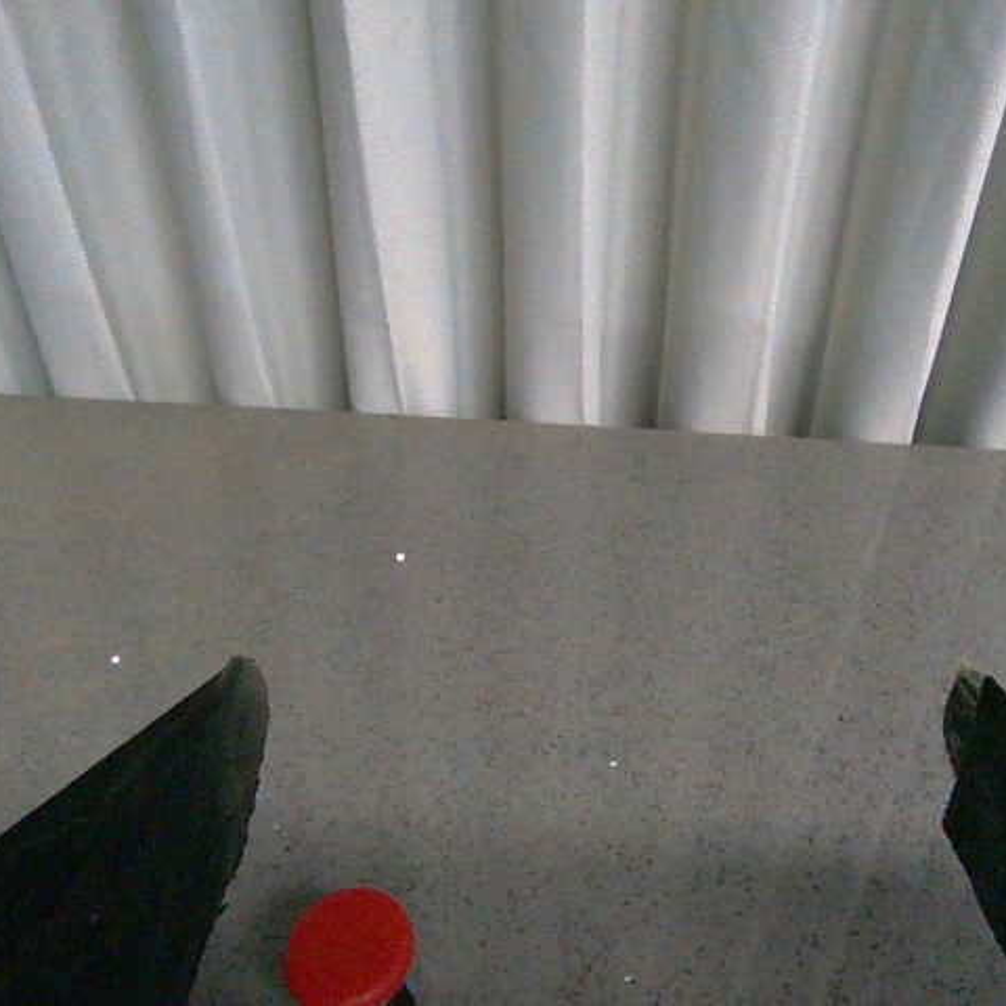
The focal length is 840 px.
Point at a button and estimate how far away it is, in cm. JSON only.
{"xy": [351, 948], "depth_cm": 25.0}
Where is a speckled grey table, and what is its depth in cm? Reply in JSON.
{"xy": [692, 587], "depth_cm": 52.6}
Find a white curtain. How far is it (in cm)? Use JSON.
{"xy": [545, 210], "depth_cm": 61.0}
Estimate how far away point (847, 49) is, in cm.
54.5
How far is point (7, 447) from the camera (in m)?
0.692
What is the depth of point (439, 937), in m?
0.327
